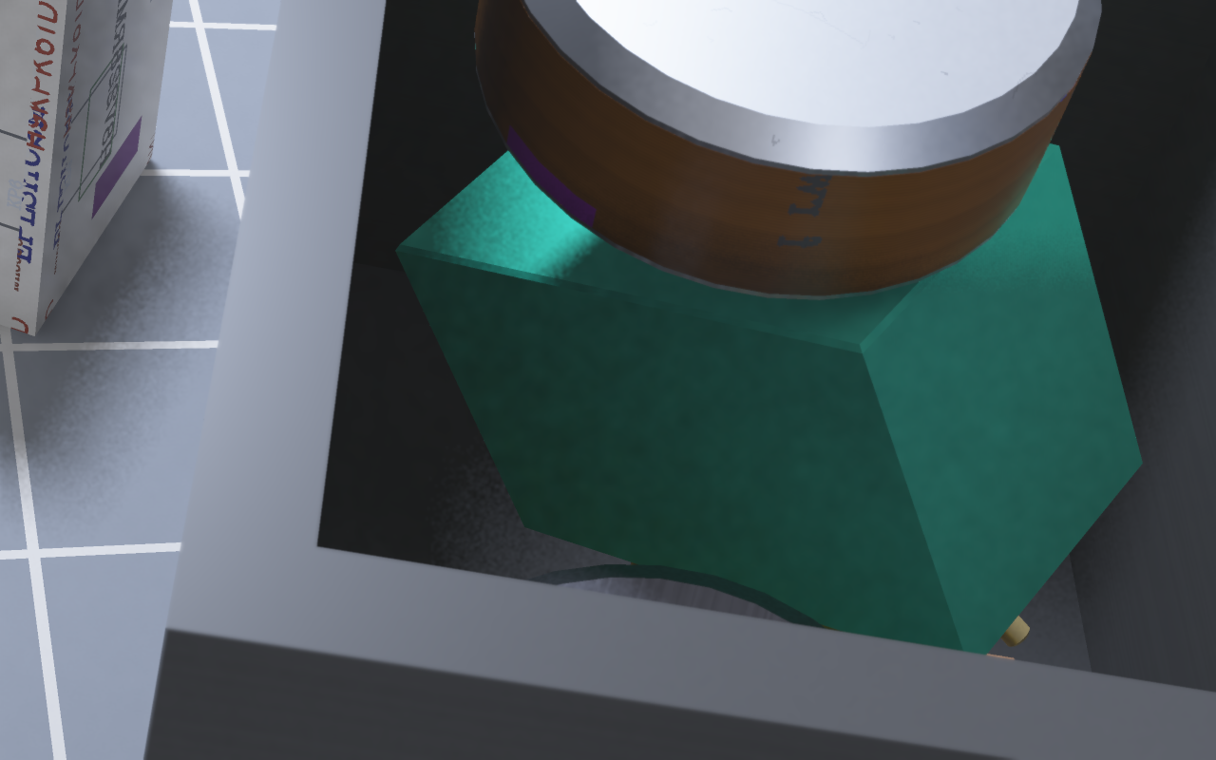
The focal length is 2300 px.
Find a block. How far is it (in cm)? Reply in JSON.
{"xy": [792, 410], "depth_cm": 33.9}
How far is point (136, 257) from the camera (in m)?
0.513
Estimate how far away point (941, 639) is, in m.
0.352
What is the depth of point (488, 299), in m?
0.376
